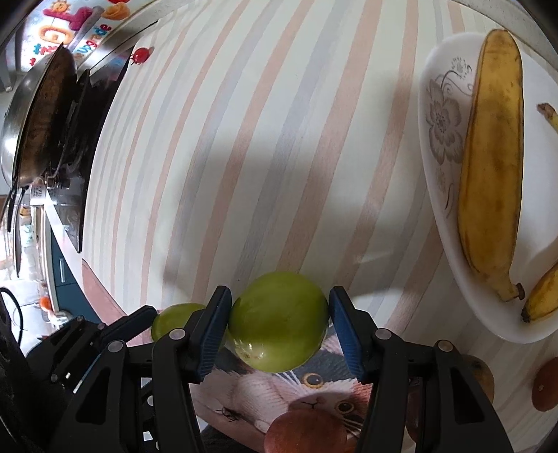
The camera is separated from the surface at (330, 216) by 13.4 centimetres.
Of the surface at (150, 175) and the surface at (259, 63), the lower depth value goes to the surface at (259, 63).
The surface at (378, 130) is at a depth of 12.0 centimetres.
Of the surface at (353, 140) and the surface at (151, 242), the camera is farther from the surface at (151, 242).
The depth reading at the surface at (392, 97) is 11.5 centimetres.
